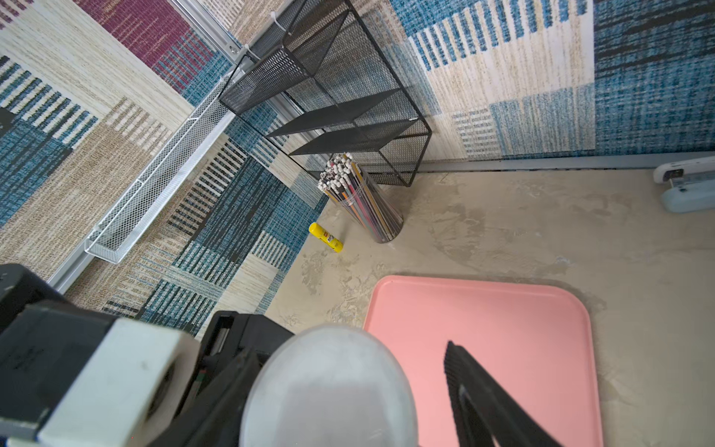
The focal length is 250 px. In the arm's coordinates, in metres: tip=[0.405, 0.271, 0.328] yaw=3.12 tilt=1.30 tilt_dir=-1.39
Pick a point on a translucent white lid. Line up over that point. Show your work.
Translucent white lid: at (328, 387)
Going straight down, the gripper lands at: (354, 364)
Gap right in the image: about -0.003 m
Gap up in the image: about -0.009 m
Image right, in the arm's axes = (cos(yaw), sin(yaw)) = (cos(3.12), sin(3.12)) = (-1.000, 0.022)
Image up, in the arm's axes = (-sin(yaw), cos(yaw)) = (-0.022, -1.000)
Move = gap right * image right + gap up * image up = -0.003 * (-1.000, 0.022) + (-0.009) * (-0.022, -1.000) = (0.003, 0.009) m
New position = tip + move = (0.405, 0.271) + (0.003, 0.009) = (0.408, 0.280) m
Length of the move = sqrt(0.003^2 + 0.009^2) = 0.009 m
Lined up already (within 0.02 m)? 0.009 < 0.02, so yes
